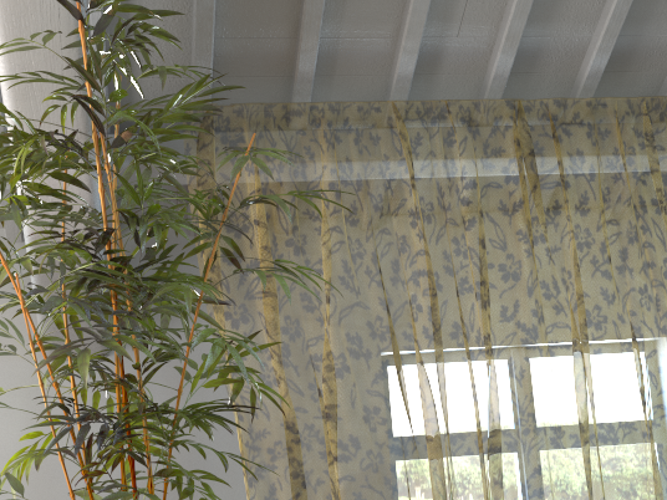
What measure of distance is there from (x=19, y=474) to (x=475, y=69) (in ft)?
8.70

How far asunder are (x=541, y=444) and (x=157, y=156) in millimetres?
7314

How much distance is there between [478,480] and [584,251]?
7.51 ft

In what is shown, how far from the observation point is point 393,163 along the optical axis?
10.5 meters

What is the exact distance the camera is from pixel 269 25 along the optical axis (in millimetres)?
4468

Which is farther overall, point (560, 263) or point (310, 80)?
point (560, 263)

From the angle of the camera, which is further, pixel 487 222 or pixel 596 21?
pixel 487 222

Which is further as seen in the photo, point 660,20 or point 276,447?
point 276,447

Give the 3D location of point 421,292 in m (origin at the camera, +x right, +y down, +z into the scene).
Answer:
(0.79, 0.39, 10.02)

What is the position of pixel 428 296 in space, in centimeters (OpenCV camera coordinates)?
(89, 44, 1032)

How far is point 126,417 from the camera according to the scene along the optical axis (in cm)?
296

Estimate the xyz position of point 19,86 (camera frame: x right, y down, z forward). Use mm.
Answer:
(-1075, -559, 3771)

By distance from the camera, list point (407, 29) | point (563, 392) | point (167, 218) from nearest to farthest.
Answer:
1. point (167, 218)
2. point (407, 29)
3. point (563, 392)

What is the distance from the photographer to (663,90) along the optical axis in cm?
507

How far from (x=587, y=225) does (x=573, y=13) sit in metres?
5.90

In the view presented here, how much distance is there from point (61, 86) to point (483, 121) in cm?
715

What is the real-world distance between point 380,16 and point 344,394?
6.12 metres

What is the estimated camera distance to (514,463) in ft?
32.0

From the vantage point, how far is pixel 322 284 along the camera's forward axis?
35.1ft

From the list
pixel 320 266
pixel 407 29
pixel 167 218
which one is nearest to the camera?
pixel 167 218

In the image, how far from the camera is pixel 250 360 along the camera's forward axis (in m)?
10.6

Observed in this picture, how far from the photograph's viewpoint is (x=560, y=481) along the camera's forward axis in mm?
9397

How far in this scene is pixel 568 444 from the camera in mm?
9698
